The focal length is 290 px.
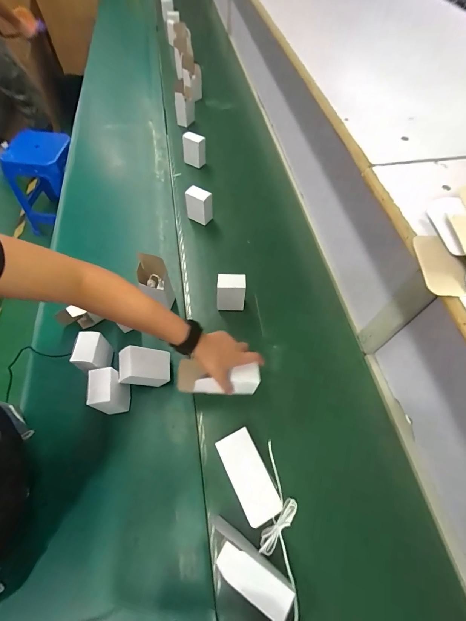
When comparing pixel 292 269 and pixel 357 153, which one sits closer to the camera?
pixel 357 153

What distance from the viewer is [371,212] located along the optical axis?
3.706ft

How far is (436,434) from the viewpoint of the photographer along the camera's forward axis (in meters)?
0.515

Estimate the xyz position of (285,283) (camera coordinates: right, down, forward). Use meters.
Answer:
(0.204, -0.104, 1.132)

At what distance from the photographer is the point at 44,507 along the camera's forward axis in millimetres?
583

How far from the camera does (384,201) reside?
0.281 m

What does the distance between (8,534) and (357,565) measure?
604mm

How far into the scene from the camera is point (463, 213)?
0.246 metres

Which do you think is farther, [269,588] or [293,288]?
[293,288]

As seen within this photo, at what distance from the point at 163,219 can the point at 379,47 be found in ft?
2.435

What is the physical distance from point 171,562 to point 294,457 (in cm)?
26.5

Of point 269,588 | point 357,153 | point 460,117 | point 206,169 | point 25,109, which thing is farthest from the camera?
point 25,109

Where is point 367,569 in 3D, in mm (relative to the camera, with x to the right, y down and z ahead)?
(211, 406, 455)

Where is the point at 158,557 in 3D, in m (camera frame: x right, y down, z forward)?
(-0.122, 0.407, 0.478)

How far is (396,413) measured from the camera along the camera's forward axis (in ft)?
2.012

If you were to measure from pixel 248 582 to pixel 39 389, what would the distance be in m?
0.593

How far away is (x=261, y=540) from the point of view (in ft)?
1.586

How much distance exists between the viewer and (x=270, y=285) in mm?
1154

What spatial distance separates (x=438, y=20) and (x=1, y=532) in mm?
1376

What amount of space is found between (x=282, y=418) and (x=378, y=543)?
0.235 metres

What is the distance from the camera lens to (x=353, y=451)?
1.734 feet

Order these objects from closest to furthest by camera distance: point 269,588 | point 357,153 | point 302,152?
point 357,153 → point 269,588 → point 302,152

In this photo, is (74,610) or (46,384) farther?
(46,384)
